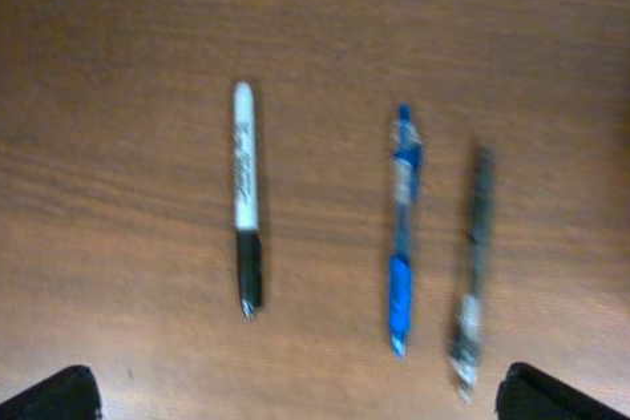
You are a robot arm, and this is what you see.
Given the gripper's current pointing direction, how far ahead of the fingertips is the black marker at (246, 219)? 0.157 m
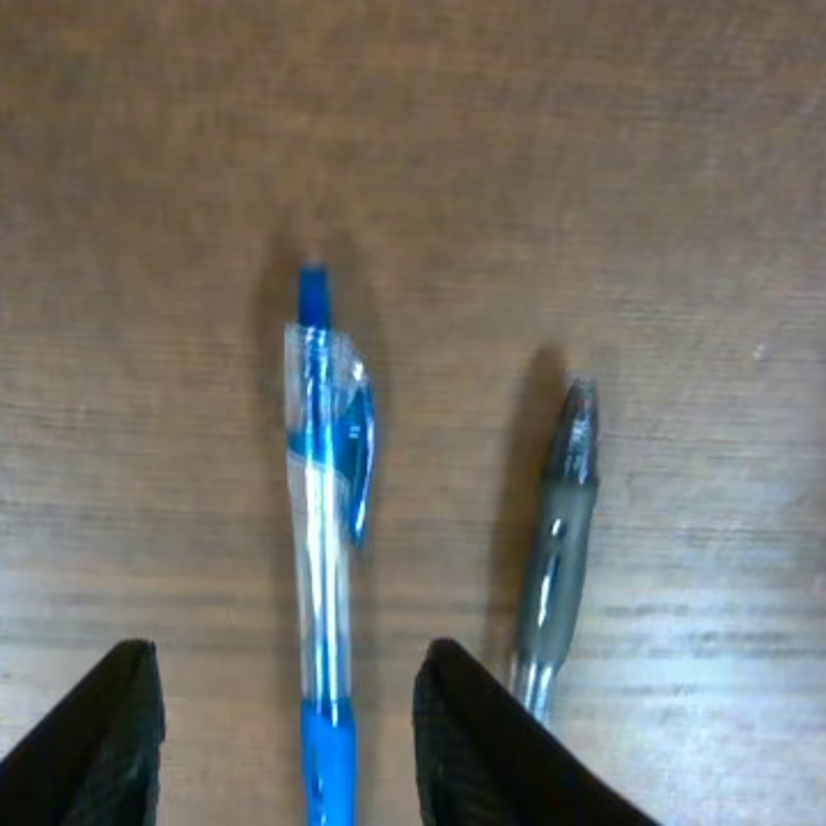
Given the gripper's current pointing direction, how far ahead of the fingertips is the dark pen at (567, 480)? 0.050 m
